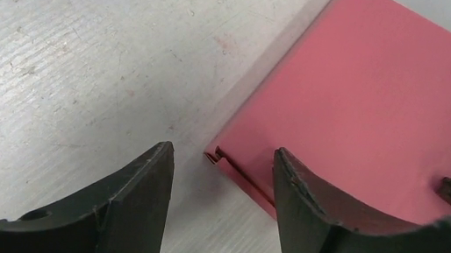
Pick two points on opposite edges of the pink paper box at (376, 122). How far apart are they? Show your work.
Physical span ≈ 9.9 cm
Edges: (291, 51), (442, 177)
Apparent span = sqrt((442 - 291)^2 + (177 - 51)^2) = 197 px
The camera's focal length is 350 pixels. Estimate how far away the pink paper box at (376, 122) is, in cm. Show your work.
Distance = focal length * physical span / apparent span = 350 * 9.9 / 197 = 17.6 cm
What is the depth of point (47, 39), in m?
0.151
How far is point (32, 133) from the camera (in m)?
0.151
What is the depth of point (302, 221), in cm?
8.4
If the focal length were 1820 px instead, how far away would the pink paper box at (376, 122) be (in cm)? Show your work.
Distance = focal length * physical span / apparent span = 1820 * 9.9 / 197 = 91.5 cm
